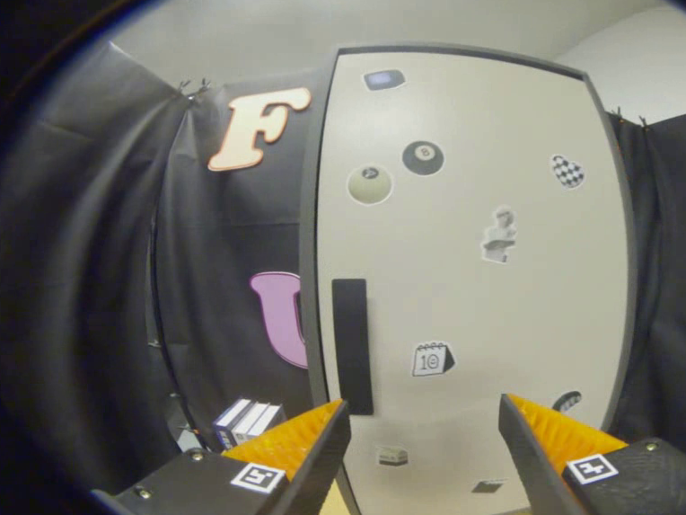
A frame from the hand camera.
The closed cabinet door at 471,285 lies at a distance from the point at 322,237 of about 6 inches.
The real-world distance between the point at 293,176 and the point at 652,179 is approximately 48 inches.
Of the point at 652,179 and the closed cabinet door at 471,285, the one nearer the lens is the closed cabinet door at 471,285.
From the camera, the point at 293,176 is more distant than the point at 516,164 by 19 inches.
